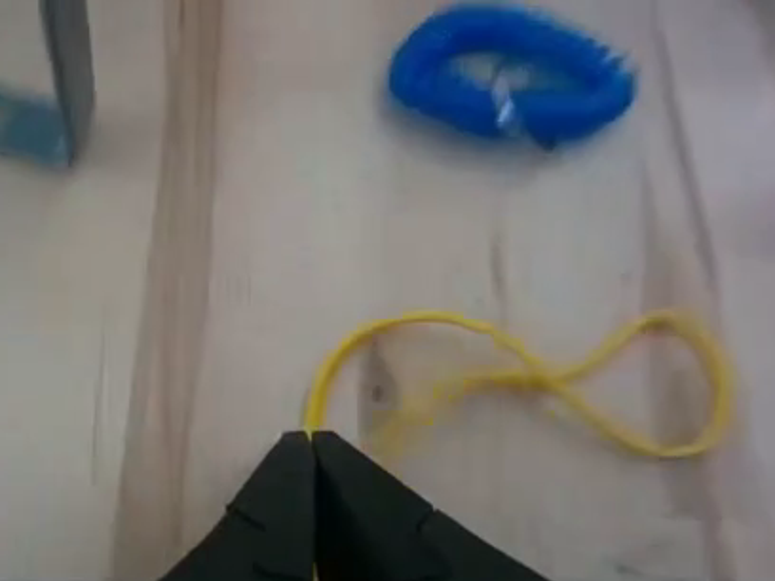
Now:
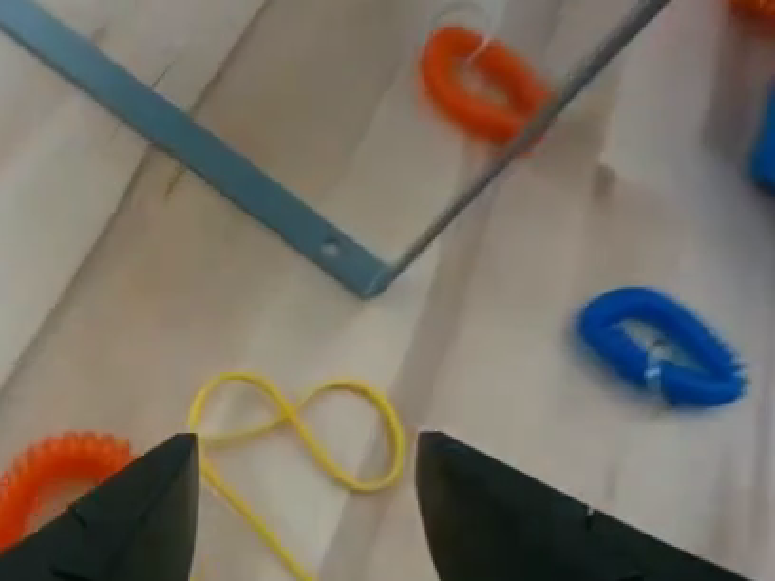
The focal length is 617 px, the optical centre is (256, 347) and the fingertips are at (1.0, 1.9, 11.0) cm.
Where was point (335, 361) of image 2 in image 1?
[52, 266]
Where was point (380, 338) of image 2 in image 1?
[110, 213]
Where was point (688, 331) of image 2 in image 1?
[534, 41]
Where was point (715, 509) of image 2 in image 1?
[647, 253]
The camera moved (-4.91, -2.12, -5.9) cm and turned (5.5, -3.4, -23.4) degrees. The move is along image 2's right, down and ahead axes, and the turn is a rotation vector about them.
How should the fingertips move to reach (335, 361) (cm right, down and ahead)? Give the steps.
In image 1: (52, 266)
Lens distortion: small
With the camera's turn undone = (52, 266) rotated by (-5.5, 3.4, 23.4) degrees = (129, 260)
Shift in x = 129 - 335 = -206 px
Pixels from centre = 129 - 256 = -127 px
Depth = (focal length * move right - pixels from centre * move ahead) / shift = (617 * (-4.91) - (-127) * (-5.9)) / (-206) = (-3029.47 - 749.3) / (-206) = -3778.77 / (-206) = 18.3 cm
Right of the camera = (x - centre x) * depth / focal length = (335 - 256) * 18.3 / 617 = 2.3 cm
Down from the camera = (y - centre y) * depth / focal length = (361 - 347) * 18.3 / 617 = 0.4 cm
Offset = (right, down, depth) - fingertips = (2.3, 0.4, 18.3) - (1.0, 1.9, 11.0) = (1.3, -1.5, 7.3) cm
Between the fingers? no
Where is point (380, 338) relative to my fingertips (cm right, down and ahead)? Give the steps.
In image 1: (110, 213)
Lens distortion: small
With the camera's turn undone = (110, 213) rotated by (-5.5, 3.4, 23.4) degrees = (201, 235)
Shift in x = 201 - 380 = -179 px
Pixels from centre = 201 - 256 = -55 px
Depth = (focal length * move right - pixels from centre * move ahead) / shift = (617 * (-4.91) - (-55) * (-5.9)) / (-179) = (-3029.47 - 324.5) / (-179) = -3353.97 / (-179) = 18.7 cm
Right of the camera = (x - centre x) * depth / focal length = (380 - 256) * 18.7 / 617 = 3.8 cm
Down from the camera = (y - centre y) * depth / focal length = (338 - 347) * 18.7 / 617 = -0.3 cm
Offset = (right, down, depth) - fingertips = (3.8, -0.3, 18.7) - (1.0, 1.9, 11.0) = (2.8, -2.2, 7.7) cm
Between the fingers? no
